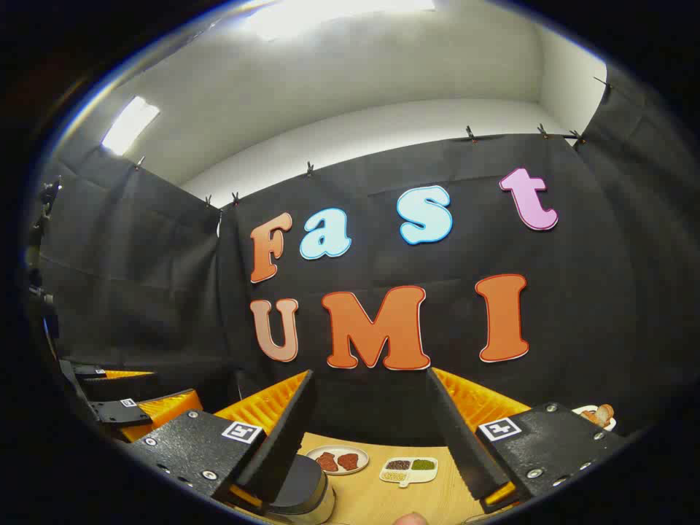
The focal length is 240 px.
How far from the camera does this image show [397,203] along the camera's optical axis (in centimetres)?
80.2

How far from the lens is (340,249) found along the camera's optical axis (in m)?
0.83

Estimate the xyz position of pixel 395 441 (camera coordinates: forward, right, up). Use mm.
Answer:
(570, 141, -708)

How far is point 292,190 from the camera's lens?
3.359 ft

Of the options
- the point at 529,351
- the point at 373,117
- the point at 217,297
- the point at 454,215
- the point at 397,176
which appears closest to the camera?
the point at 529,351

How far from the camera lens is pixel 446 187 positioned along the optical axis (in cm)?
74.0

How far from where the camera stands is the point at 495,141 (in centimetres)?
71.8

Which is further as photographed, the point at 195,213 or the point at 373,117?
the point at 373,117

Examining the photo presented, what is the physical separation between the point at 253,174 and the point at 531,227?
6.657 ft

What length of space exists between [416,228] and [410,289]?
0.759ft

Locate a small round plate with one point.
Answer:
(337, 453)

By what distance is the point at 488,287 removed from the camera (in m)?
0.60

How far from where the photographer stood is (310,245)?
885mm

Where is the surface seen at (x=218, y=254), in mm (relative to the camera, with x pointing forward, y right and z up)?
(1020, -651, 50)

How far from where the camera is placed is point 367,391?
663 millimetres

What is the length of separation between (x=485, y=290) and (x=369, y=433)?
0.69m

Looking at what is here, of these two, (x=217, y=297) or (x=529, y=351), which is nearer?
(x=529, y=351)

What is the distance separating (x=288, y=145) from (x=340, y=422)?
2137mm
